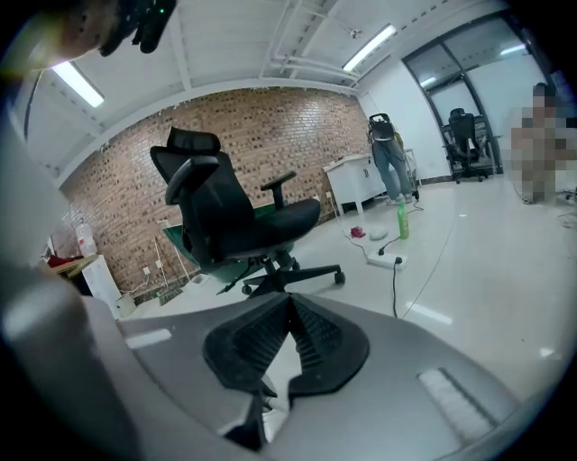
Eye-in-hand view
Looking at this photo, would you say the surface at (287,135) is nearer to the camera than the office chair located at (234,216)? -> no
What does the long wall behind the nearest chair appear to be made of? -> The wall appears to be made of brick.
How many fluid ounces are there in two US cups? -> 16 fluid ounces
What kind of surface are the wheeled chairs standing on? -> They are standing on a smooth, shiny, light-coloured floor.
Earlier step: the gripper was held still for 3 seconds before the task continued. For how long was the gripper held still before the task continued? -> The gripper was held still for 3 seconds.
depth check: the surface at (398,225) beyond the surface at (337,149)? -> no
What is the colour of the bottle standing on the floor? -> Bright green
